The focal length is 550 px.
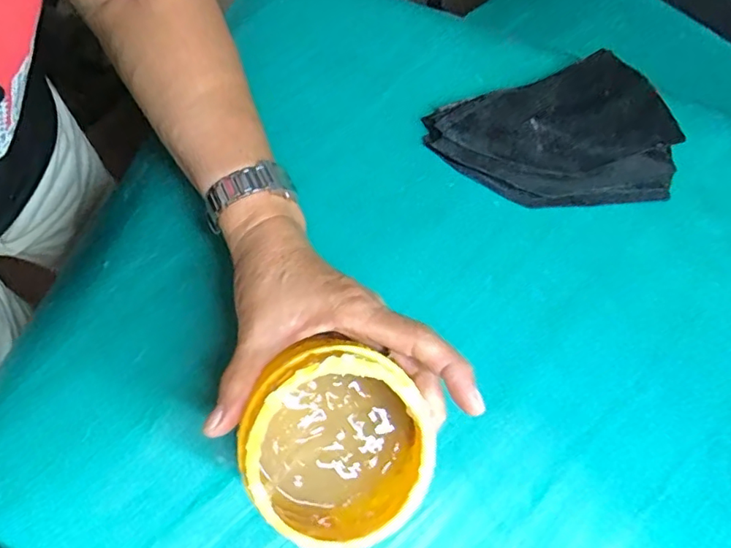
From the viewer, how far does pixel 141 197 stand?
0.41 meters

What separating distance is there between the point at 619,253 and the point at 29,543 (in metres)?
0.44

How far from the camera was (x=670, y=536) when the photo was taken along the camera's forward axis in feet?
1.15

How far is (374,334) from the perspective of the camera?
28.1cm

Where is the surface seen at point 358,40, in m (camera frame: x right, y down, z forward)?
(-0.007, -0.219, 0.517)

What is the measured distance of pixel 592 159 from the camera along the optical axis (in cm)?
43.3

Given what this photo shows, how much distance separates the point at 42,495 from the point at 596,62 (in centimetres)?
54.2

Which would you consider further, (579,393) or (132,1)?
(579,393)

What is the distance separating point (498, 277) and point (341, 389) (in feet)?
0.56

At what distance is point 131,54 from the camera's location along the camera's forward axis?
0.34 metres

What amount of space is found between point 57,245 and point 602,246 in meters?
0.57

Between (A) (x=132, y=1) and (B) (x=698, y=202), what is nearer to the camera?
(A) (x=132, y=1)

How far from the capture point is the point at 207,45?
344 mm

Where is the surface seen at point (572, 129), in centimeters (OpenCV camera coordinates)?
(16.2, -11.4, 44.6)

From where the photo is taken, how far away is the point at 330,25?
20.64 inches

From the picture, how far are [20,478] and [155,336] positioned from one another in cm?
11.7

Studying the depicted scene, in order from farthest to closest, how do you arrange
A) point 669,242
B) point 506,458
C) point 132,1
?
point 669,242
point 506,458
point 132,1

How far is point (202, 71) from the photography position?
1.110ft

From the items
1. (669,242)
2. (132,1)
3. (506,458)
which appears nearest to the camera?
(132,1)

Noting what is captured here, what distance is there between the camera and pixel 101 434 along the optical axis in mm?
341

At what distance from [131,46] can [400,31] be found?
0.884 feet

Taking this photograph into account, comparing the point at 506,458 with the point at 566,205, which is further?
the point at 566,205

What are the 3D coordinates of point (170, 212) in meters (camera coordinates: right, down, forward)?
(-0.149, -0.047, 0.408)
